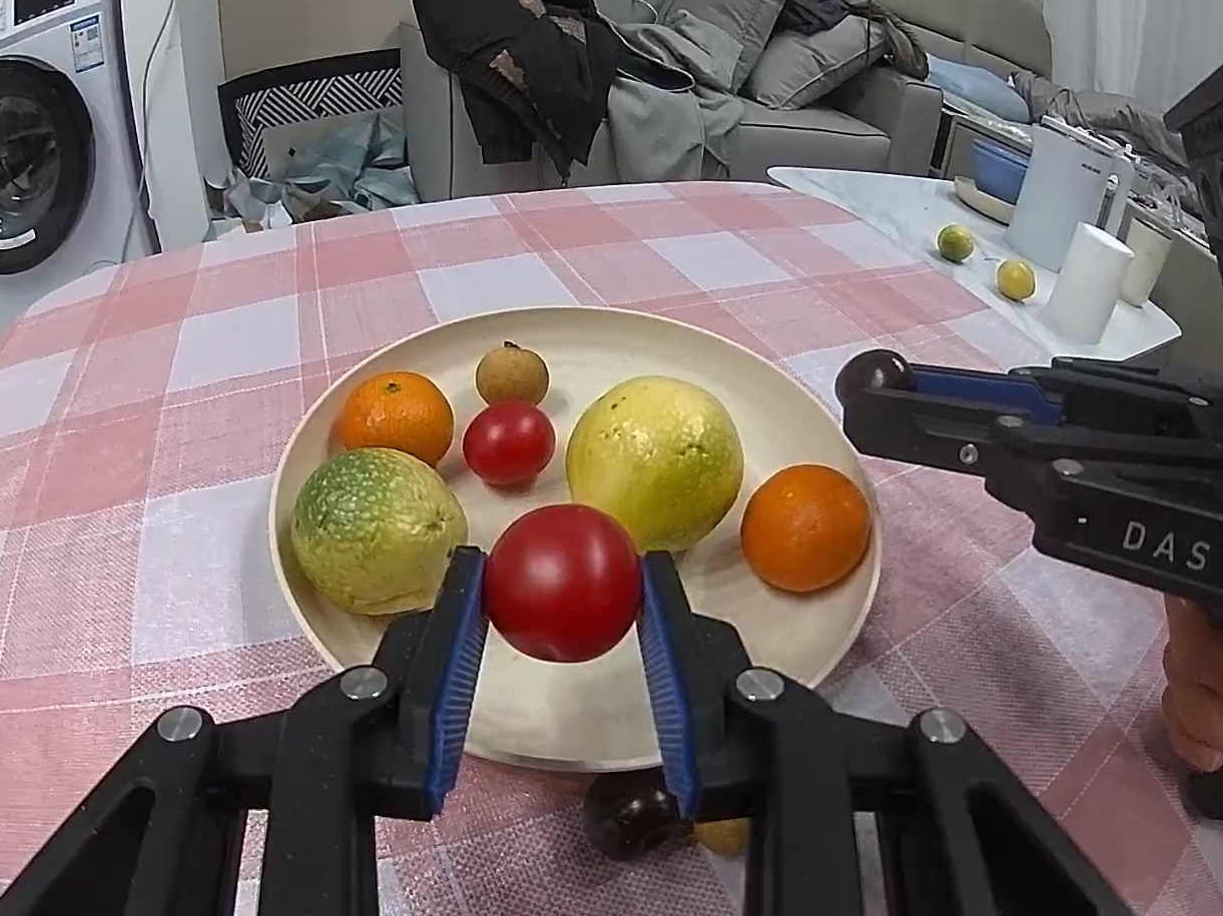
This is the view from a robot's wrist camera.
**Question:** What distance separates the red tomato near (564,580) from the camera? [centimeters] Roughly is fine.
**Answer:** ~11 centimeters.

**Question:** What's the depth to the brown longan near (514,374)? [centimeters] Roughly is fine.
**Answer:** ~23 centimeters.

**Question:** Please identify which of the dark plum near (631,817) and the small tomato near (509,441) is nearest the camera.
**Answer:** The dark plum.

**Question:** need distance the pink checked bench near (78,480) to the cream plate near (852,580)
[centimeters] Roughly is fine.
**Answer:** ~30 centimeters.

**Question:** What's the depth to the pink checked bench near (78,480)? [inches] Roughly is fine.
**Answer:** ~8 inches.

